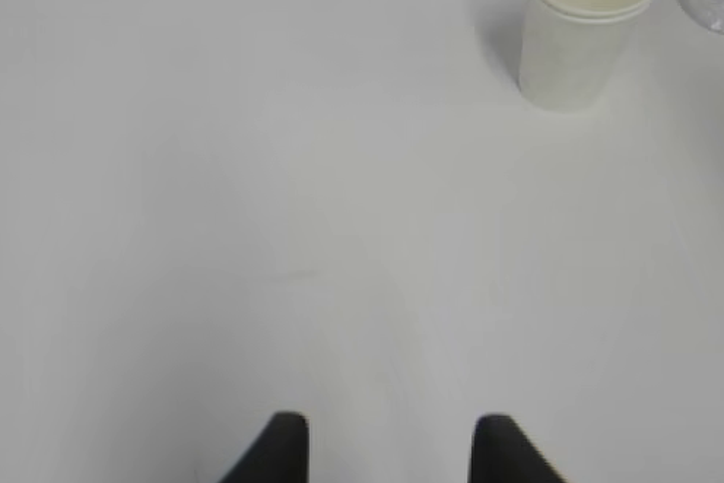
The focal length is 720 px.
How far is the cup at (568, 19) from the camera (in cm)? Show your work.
True size ~ 5.6 cm
Edges: (525, 15), (634, 25)
Size in the image = sqrt((634 - 525)**2 + (25 - 15)**2) = 109 px
Distance = focal length * true size / size in the image = 720 * 5.6 / 109 = 37.0 cm
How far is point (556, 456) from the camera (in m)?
0.33
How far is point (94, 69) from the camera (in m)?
0.46
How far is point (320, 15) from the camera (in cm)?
48.5
